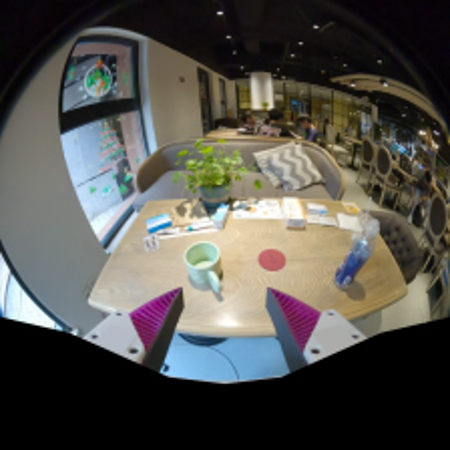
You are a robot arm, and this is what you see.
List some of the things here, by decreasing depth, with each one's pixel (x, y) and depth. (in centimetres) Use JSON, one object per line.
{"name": "white cylindrical pendant lamp", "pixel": [262, 83], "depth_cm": 376.5}
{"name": "gray sofa", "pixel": [155, 181], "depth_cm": 157.8}
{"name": "zigzag patterned pillow", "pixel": [260, 157], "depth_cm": 144.6}
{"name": "zigzag patterned pillow", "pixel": [294, 171], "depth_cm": 134.2}
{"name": "white paper sheet", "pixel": [264, 209], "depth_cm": 77.6}
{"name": "white paper sheet", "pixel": [318, 219], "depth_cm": 69.6}
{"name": "blue and white box", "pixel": [161, 221], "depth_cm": 69.5}
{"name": "blue and white box", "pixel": [219, 215], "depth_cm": 68.3}
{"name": "green potted plant", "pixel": [209, 171], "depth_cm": 67.9}
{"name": "white paper sheet", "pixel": [346, 221], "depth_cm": 67.2}
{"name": "white box", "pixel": [294, 213], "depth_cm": 65.2}
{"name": "light green mug", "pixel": [203, 260], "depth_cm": 54.6}
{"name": "red round coaster", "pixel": [272, 260], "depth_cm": 54.5}
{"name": "blue plastic bottle", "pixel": [362, 250], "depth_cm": 33.8}

